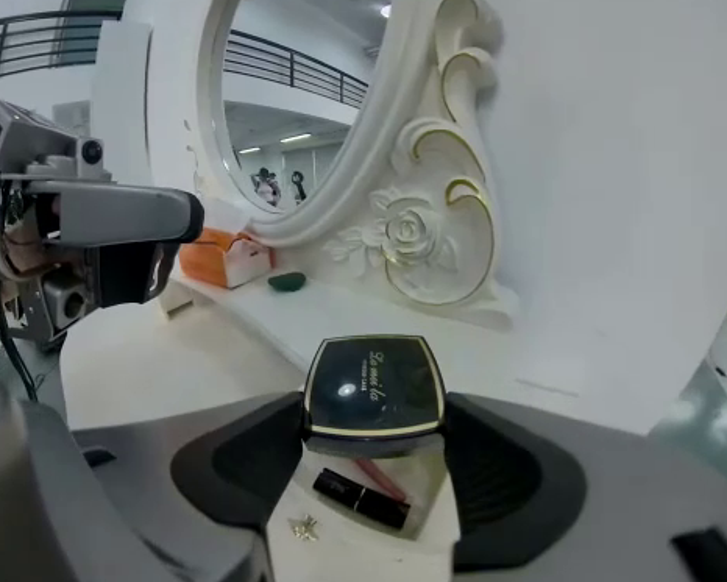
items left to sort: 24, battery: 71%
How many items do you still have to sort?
I still have 24 items left to sort.
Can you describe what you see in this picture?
A gripper holds a dark case with gold trim above a white dressing table that has an ornate mirror, with an orange and white box and a few small items on it and another robot arm at the left.
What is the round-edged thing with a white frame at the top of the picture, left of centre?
A mirror
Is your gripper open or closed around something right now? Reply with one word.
Closed
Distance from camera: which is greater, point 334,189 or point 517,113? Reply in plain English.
Of point 334,189 and point 517,113, the more remote from the camera is point 334,189.
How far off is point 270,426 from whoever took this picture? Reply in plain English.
Seen from the camera, point 270,426 lies at a depth of 7.0 centimetres.
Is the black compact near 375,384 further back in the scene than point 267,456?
Yes.
